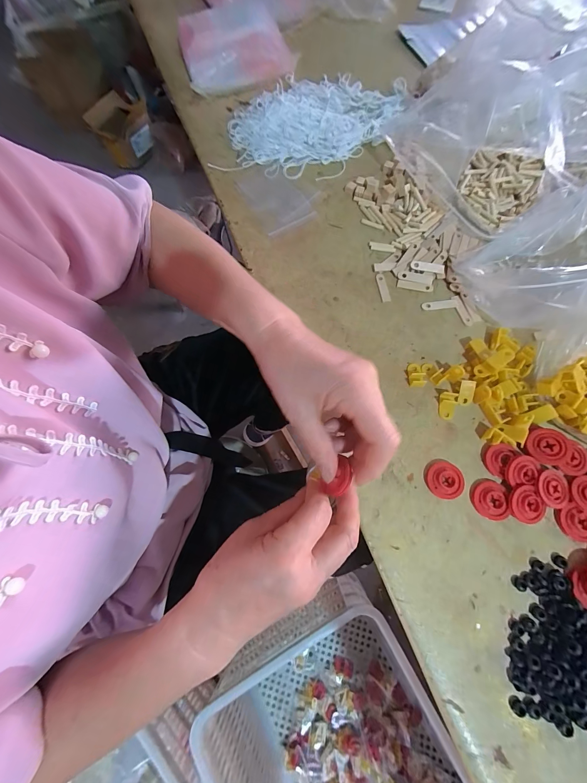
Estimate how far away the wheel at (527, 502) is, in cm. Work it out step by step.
Edge pixels: (527, 485), (527, 524)
True size ≈ 3.5 cm
Size in the image = 524 - 485 = 39 px
Focal length ≈ 300 px
Depth = focal length × true size / size in the image = 300 × 3.5 / 39 = 26.9 cm
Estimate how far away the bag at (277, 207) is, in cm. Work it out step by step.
Edge pixels: (254, 168), (294, 228)
True size ≈ 9.6 cm
Size in the image = √((294 - 254)² + (228 - 168)²) = 72 px
Depth = focal length × true size / size in the image = 300 × 9.6 / 72 = 40.0 cm
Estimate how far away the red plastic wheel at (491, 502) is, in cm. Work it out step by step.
Edge pixels: (489, 479), (489, 520)
True size ≈ 3.7 cm
Size in the image = 520 - 479 = 41 px
Depth = focal length × true size / size in the image = 300 × 3.7 / 41 = 27.1 cm
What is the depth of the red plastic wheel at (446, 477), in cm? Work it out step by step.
Edge pixels: (423, 479), (464, 479)
True size ≈ 3.7 cm
Size in the image = 464 - 423 = 41 px
Depth = focal length × true size / size in the image = 300 × 3.7 / 41 = 27.1 cm
